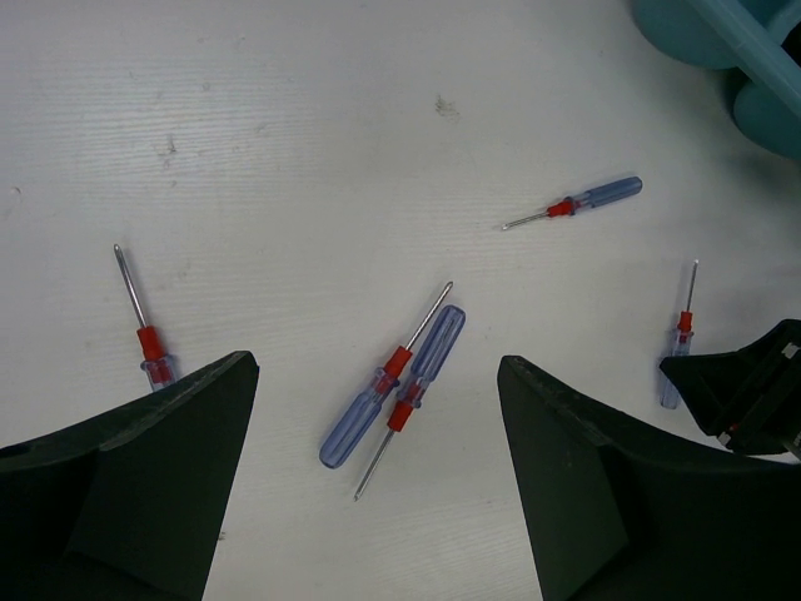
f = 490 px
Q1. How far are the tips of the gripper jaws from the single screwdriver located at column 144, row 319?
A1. About 23.7 centimetres straight-line.

